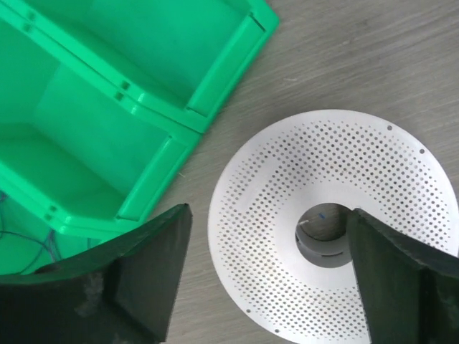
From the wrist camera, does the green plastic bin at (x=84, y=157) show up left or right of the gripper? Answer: Going by the photo, left.
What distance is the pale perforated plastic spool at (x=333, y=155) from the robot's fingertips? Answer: Looks like 10.7 cm.
